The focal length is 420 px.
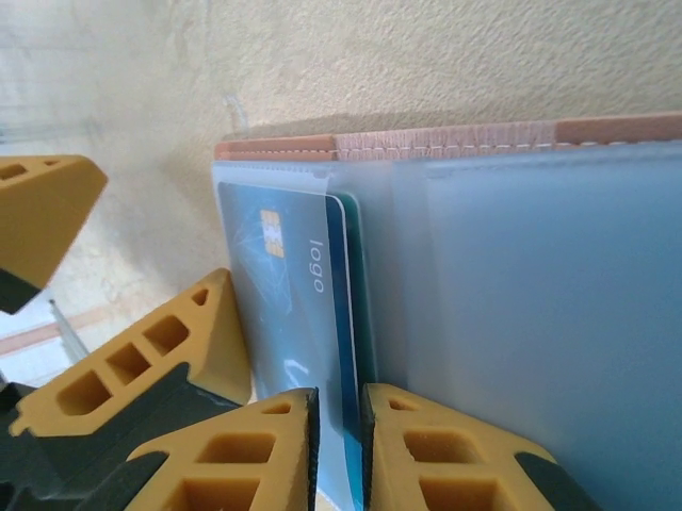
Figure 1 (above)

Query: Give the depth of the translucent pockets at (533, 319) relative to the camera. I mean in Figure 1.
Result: 6.3 cm
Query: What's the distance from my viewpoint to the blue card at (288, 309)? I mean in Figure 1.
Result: 10.4 cm
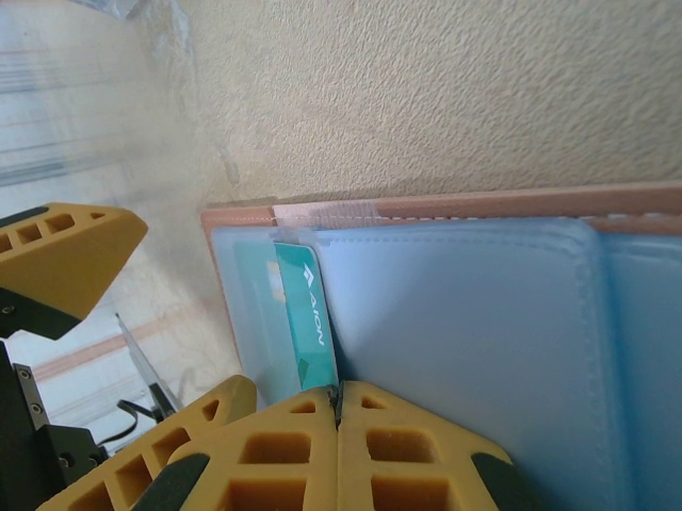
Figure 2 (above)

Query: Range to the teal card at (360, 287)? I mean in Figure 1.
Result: 8.5 cm
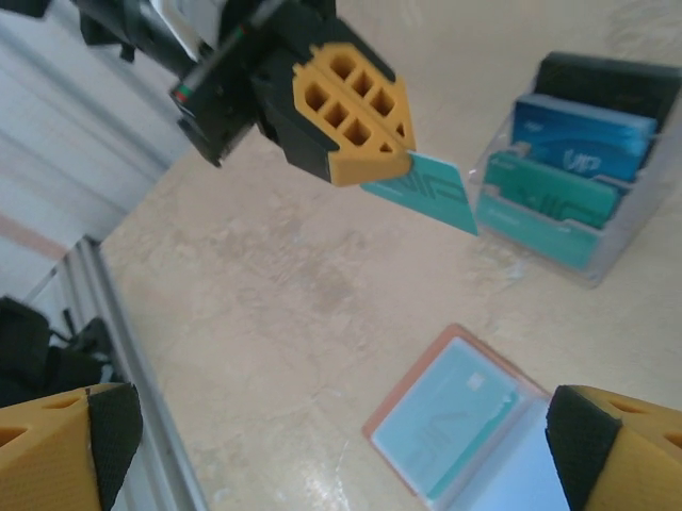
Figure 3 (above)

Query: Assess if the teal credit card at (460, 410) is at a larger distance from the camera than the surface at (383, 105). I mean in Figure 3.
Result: yes
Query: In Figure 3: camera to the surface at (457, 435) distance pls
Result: 26.8 cm
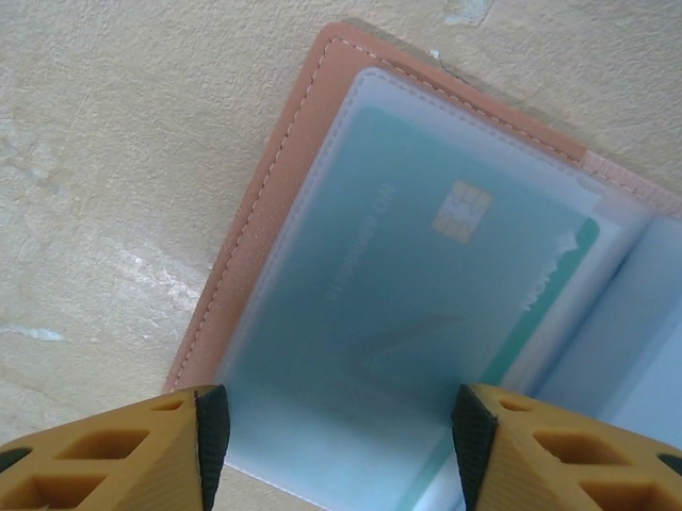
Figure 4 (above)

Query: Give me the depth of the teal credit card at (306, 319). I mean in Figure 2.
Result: 10.4 cm
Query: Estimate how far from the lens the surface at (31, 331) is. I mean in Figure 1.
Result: 64.1 cm
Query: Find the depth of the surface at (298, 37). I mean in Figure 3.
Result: 17.9 cm
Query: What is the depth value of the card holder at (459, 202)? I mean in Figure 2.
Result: 6.3 cm
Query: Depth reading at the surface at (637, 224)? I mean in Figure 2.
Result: 4.5 cm
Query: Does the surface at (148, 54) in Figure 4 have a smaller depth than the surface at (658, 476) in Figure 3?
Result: no
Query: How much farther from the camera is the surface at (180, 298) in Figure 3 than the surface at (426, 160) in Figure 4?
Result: 41.0 cm
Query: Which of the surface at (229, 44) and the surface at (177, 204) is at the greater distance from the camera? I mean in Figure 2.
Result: the surface at (177, 204)
